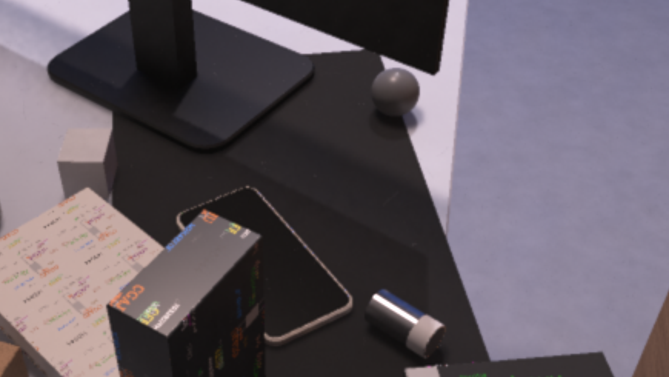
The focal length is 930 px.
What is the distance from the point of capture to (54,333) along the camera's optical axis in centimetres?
61.3

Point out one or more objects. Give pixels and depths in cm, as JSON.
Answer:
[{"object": "book", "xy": [63, 296], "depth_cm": 63.7}, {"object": "box", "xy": [186, 339], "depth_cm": 45.1}]

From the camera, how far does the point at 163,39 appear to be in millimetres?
824

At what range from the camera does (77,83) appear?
2.799ft

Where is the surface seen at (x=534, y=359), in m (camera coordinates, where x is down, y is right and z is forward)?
(0.076, 0.088, 0.421)

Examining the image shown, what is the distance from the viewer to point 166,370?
17.78 inches

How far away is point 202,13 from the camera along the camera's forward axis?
97.0cm

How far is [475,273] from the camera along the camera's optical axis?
1.943m

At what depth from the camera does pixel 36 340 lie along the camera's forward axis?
1.991 feet

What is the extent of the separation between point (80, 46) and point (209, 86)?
14.8cm

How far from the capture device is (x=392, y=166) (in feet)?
2.608

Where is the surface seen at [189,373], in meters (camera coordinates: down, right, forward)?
(0.094, -0.074, 0.469)
